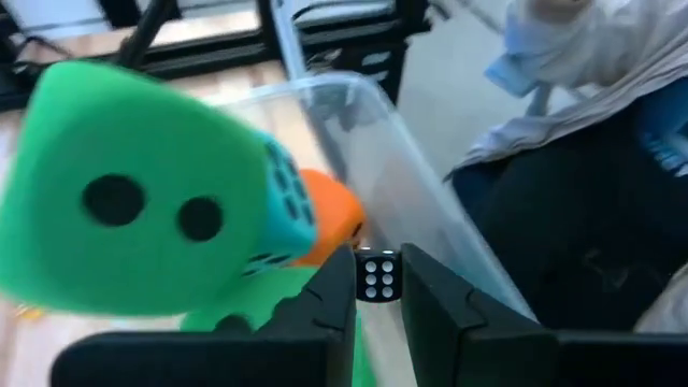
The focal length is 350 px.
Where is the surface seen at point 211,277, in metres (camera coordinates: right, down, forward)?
(-0.051, 0.030, 0.129)

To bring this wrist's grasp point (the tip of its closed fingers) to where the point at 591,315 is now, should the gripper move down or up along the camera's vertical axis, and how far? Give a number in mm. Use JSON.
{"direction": "down", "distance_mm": 171}

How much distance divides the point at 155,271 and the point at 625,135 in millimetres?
755

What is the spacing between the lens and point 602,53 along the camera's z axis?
56.9 centimetres

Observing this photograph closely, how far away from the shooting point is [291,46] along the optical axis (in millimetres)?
486

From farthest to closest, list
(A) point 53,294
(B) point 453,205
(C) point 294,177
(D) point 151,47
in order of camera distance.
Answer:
(D) point 151,47 > (C) point 294,177 > (B) point 453,205 > (A) point 53,294

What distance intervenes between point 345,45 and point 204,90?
23.9cm

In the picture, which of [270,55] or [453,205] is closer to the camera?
[453,205]

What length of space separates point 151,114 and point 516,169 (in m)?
0.736

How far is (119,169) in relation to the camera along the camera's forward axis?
10.5cm

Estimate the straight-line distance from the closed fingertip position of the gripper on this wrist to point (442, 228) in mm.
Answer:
111

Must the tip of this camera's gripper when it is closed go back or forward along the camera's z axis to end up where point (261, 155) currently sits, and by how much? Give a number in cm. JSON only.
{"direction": "forward", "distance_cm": 3.2}

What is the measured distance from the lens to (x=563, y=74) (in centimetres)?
61.4

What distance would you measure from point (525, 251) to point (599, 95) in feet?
0.994

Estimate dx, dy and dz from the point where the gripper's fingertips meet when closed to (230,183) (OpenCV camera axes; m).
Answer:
(-0.053, -0.024, 0.019)

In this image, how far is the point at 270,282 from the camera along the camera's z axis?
6.34 inches

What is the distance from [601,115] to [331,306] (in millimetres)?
729

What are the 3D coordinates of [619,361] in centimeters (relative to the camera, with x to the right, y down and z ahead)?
(2.8, 1.7, 3.5)

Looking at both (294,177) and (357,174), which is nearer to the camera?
(294,177)

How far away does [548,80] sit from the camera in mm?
634

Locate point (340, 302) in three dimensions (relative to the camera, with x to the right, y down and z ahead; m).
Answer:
(-0.001, 0.021, 0.069)

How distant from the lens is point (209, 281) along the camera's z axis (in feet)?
0.425

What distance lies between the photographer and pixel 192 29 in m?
0.592

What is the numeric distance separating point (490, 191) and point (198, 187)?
70.7cm

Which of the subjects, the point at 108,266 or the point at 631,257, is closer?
the point at 108,266

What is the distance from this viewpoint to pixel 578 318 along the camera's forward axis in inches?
21.47

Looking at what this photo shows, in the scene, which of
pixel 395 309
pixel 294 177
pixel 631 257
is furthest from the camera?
pixel 631 257
